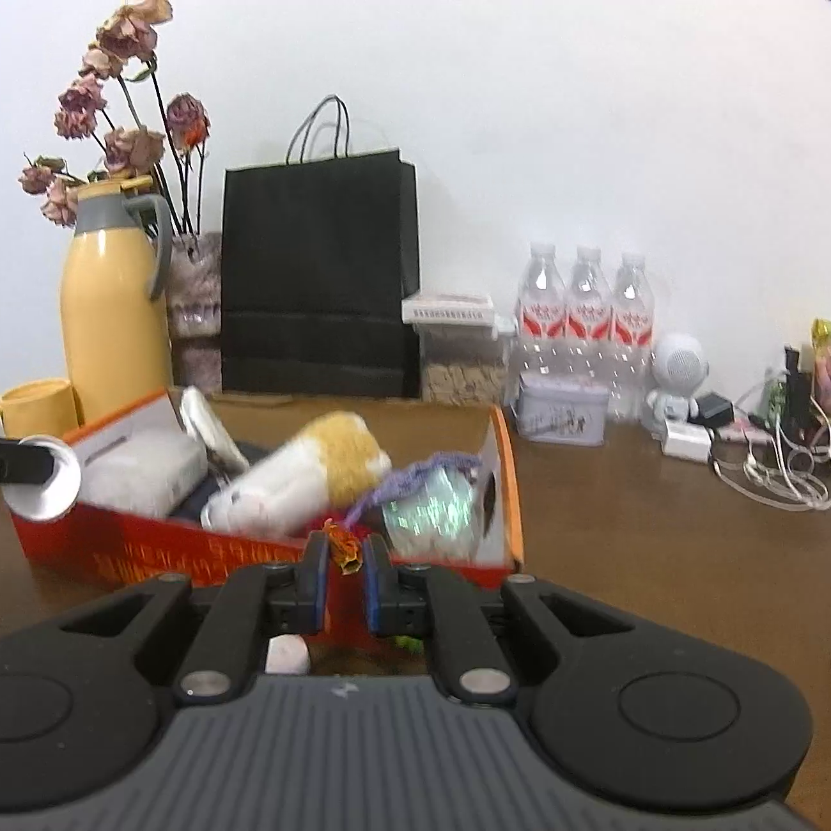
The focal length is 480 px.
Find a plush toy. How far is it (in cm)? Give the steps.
Position in the image: (333, 459)
Edge pixels: (269, 455), (315, 517)
Span in the image = √((315 - 269)² + (517 - 455)²) = 77 px
Real span ≈ 4.8 cm
Depth = focal length · real span / span in the image = 480 · 4.8 / 77 = 29.9 cm
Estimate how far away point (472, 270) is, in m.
0.613
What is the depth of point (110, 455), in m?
0.310
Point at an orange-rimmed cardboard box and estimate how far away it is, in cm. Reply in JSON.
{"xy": [94, 543], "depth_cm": 25.4}
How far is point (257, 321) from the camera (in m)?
0.612
